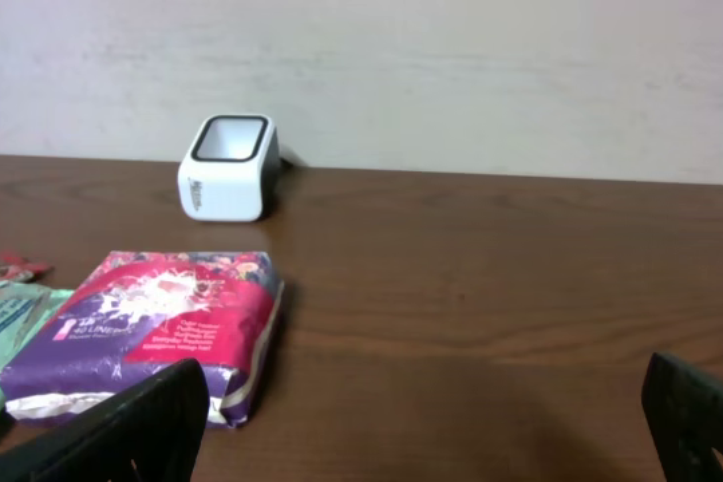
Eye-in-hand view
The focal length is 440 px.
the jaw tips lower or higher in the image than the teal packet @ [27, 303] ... lower
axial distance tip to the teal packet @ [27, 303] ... 7.3 in
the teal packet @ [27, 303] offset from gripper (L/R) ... 11.0 in left
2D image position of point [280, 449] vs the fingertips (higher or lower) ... lower
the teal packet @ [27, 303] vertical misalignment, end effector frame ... 3.8 in down
